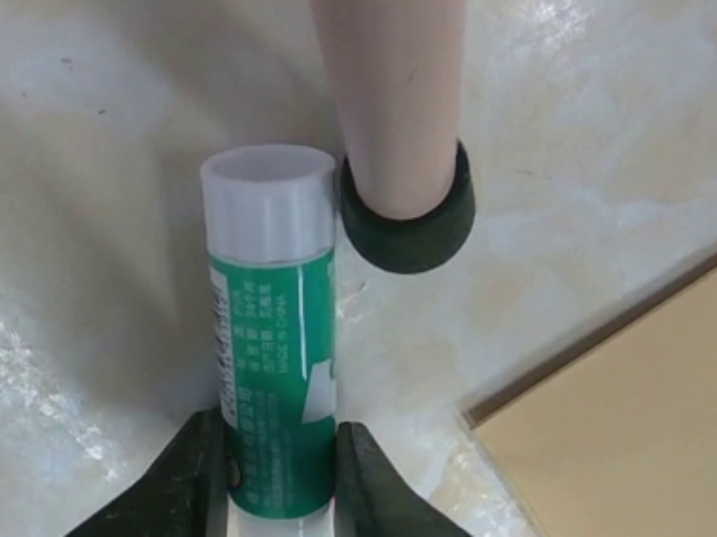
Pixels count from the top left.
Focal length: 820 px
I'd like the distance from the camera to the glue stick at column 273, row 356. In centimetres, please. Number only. 12.2
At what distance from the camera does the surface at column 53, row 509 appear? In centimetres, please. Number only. 14.5
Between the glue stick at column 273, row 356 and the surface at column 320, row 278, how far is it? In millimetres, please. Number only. 14
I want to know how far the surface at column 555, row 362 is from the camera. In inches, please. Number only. 6.4
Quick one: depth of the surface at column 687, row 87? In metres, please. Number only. 0.145
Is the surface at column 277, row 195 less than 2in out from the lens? No
